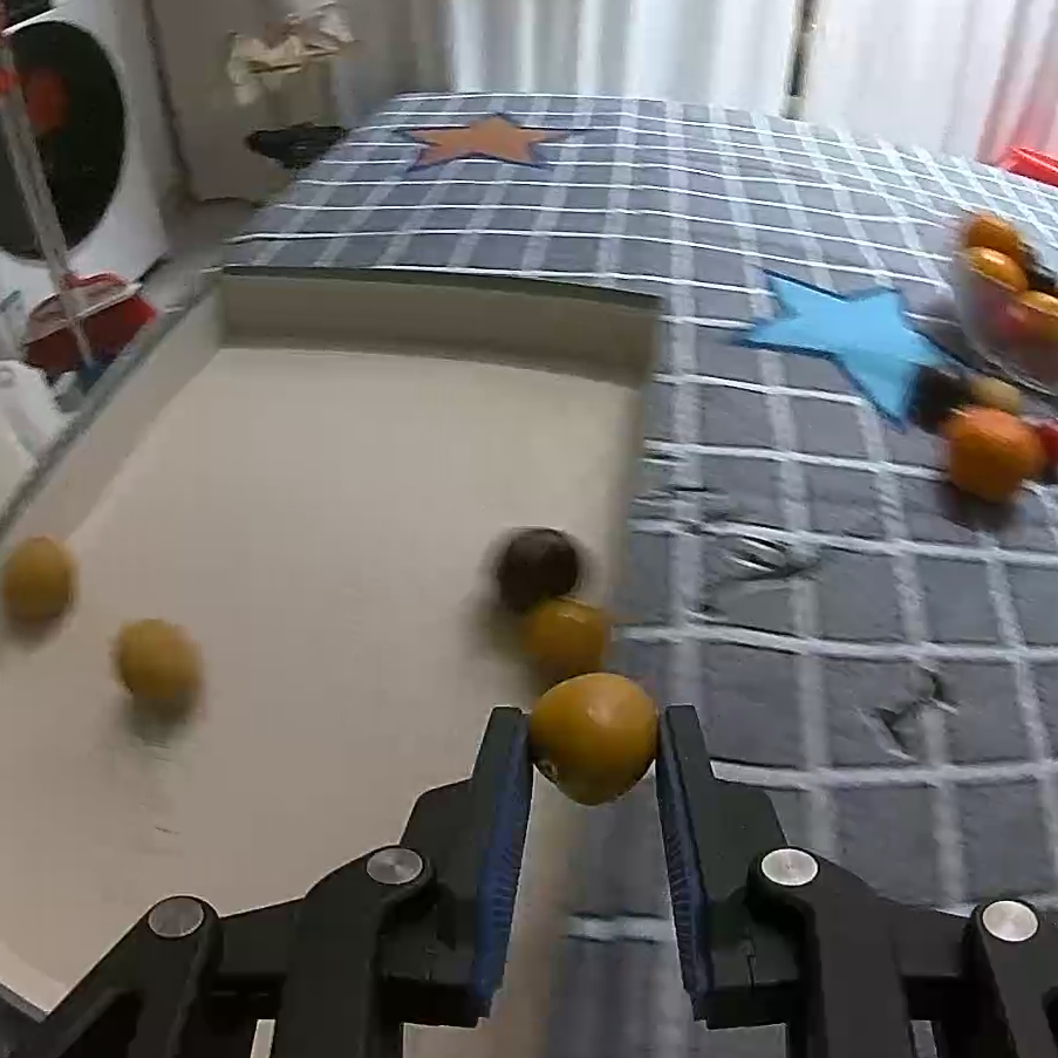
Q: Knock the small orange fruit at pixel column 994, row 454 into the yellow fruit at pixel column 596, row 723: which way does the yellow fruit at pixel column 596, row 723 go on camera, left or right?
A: left
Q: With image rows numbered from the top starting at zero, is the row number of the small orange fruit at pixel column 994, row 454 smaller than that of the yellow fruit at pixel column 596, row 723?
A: yes
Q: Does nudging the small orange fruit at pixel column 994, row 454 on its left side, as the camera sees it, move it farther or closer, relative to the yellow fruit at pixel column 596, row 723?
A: farther
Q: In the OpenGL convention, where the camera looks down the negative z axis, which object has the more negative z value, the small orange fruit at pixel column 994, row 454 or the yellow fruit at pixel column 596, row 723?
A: the small orange fruit
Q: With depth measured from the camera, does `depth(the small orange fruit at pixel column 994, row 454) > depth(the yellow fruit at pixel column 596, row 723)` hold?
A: yes
